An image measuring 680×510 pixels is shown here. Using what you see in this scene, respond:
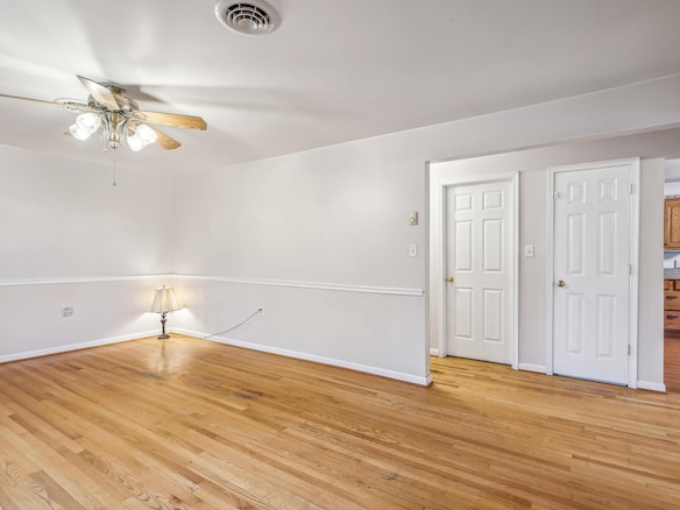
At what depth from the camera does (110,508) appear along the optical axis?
1.66 meters

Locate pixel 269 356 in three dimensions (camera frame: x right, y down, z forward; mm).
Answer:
(-809, 1179, 4083)

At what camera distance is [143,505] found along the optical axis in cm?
168

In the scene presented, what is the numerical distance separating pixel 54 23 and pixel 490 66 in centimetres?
233

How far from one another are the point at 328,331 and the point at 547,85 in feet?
9.36

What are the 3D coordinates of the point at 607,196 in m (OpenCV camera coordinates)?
(2.42, -0.53, 3.13)

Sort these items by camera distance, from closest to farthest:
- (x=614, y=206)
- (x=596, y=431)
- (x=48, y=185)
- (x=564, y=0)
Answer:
(x=564, y=0)
(x=596, y=431)
(x=614, y=206)
(x=48, y=185)

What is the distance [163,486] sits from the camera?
1.82 metres

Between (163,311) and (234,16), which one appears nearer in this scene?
(234,16)

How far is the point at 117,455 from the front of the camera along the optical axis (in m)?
2.09

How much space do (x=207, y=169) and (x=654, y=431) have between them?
522 cm

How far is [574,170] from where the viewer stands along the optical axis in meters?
3.27

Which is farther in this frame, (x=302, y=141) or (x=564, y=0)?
(x=302, y=141)

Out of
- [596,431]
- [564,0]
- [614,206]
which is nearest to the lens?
[564,0]

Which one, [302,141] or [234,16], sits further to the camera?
[302,141]

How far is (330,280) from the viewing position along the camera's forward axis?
3.76 metres

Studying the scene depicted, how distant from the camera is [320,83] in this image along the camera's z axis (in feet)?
7.74

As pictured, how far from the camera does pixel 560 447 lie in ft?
6.88

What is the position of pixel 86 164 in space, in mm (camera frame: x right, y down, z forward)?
(-3150, -1122, 4507)

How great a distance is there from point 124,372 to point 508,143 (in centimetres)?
413

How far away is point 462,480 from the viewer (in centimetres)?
181

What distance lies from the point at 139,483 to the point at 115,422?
86 centimetres

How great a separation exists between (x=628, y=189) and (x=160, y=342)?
5508 mm
